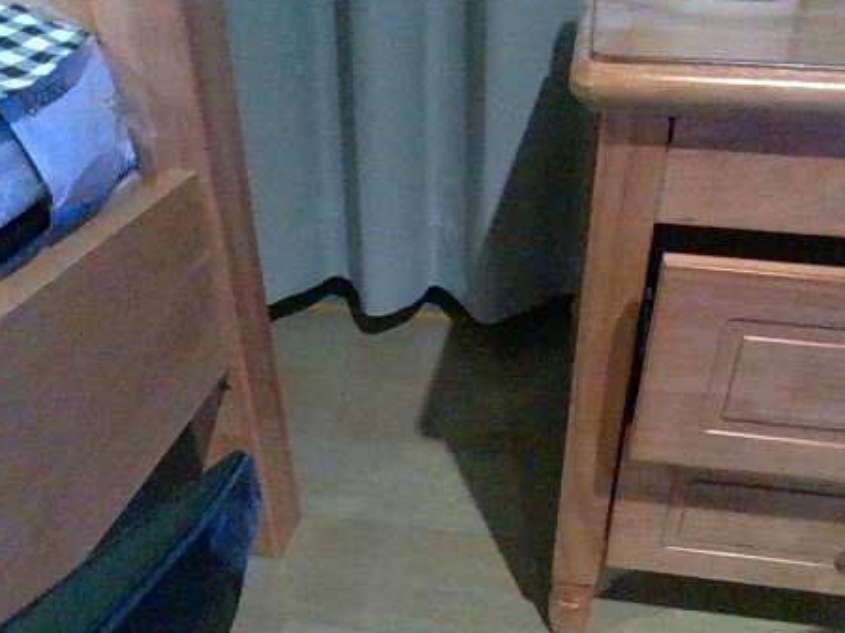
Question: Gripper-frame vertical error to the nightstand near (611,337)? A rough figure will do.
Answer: 6 inches down

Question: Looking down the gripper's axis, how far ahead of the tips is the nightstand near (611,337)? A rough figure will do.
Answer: 12 inches

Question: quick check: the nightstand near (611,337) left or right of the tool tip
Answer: Right

